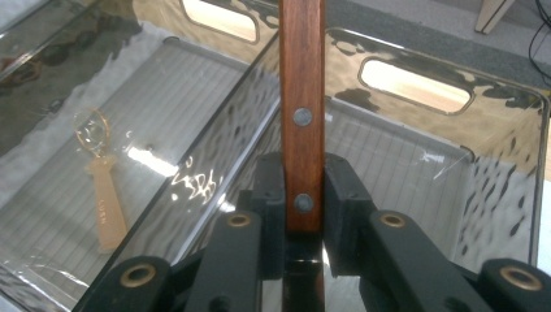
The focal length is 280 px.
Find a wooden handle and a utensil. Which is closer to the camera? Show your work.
Wooden handle: at (300, 70), depth ≈ 8.0 cm
Utensil: at (90, 125), depth ≈ 25.9 cm
Depths: 8.0 < 25.9
Answer: wooden handle
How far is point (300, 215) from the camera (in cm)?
8.8
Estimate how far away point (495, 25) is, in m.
1.342
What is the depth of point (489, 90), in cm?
19.7
